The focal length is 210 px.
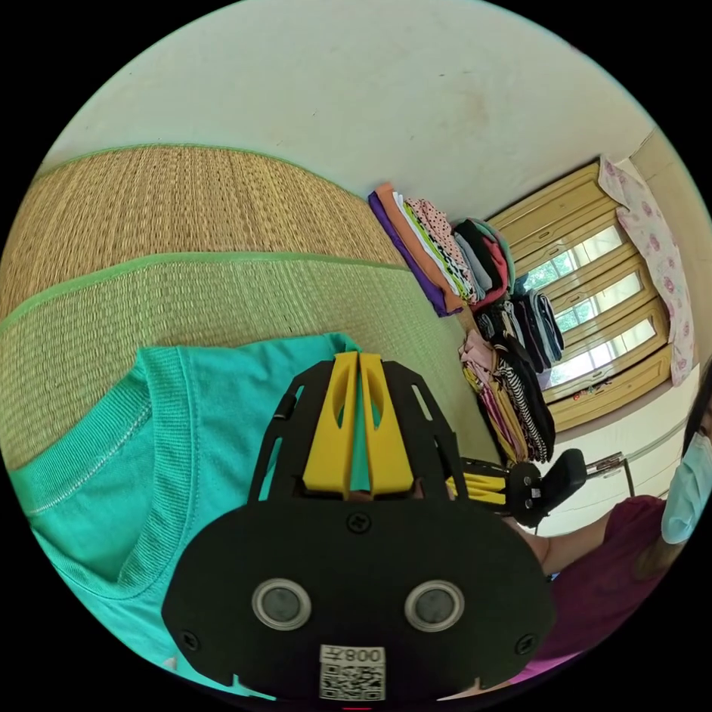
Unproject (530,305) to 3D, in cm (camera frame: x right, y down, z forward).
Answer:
(116.0, -34.4, 110.1)

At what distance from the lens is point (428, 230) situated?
66.5 cm

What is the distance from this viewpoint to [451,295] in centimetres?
68.6

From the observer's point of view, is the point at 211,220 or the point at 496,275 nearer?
the point at 211,220

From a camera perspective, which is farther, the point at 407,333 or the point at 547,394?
the point at 547,394

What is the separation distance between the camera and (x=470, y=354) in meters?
0.762

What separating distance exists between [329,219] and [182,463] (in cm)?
54.5

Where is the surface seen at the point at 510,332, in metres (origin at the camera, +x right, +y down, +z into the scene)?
(1.022, -0.160, 1.181)

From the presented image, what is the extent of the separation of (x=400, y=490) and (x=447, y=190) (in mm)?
1363

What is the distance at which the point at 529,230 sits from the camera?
4.264ft

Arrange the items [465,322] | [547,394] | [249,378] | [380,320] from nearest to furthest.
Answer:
1. [249,378]
2. [380,320]
3. [465,322]
4. [547,394]

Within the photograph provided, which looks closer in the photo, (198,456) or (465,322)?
(198,456)

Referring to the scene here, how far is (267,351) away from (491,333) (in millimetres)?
1453

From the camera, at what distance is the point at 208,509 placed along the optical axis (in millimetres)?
120

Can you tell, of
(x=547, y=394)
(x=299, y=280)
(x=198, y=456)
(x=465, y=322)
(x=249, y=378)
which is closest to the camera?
(x=198, y=456)

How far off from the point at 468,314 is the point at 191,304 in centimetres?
140.1

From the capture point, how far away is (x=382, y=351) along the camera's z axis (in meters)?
0.407

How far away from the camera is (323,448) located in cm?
7.1

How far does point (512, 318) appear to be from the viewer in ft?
3.857

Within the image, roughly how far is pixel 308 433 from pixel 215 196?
396 millimetres

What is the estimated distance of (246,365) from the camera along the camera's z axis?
0.648 feet

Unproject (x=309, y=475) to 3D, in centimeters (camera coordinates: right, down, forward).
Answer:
(-1.5, 3.9, 6.2)

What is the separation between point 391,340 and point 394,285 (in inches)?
8.15
